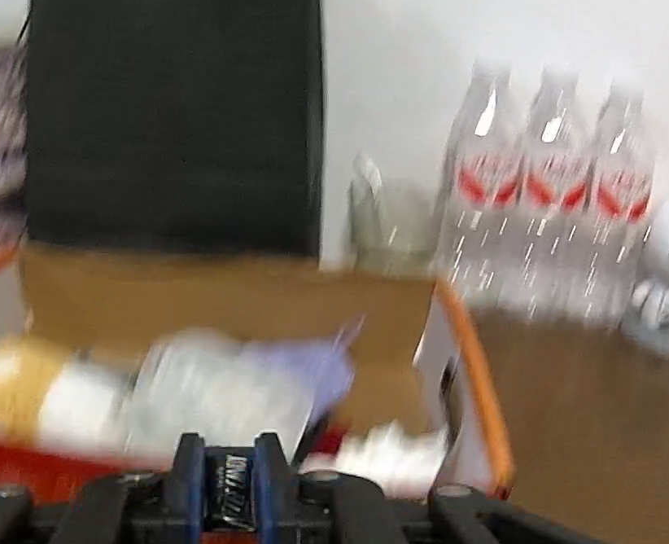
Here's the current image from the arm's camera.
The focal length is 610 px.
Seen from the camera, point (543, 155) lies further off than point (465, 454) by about 220 mm.
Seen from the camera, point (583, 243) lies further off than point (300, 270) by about 90 mm.
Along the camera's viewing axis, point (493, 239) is 532 mm out.
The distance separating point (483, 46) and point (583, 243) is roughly 199 mm.
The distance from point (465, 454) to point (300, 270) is 198 mm.
